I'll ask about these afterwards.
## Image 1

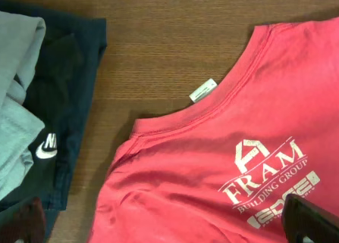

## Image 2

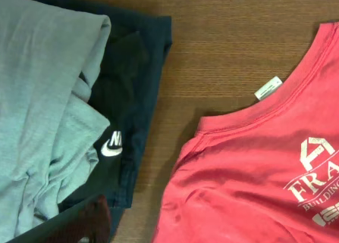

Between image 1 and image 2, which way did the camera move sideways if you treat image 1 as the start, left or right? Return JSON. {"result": "left"}
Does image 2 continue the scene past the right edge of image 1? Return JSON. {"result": "no"}
